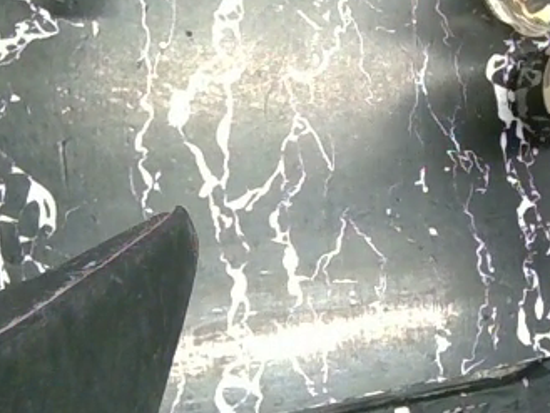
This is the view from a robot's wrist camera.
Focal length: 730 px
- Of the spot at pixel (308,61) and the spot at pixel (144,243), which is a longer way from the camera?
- the spot at pixel (308,61)
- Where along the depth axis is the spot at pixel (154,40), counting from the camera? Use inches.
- 16.9 in
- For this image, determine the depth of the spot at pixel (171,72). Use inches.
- 17.0 in
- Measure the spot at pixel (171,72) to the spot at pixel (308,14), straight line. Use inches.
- 3.6 in
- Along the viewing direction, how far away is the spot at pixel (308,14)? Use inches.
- 17.8 in
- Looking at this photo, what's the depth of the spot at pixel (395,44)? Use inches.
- 18.3 in
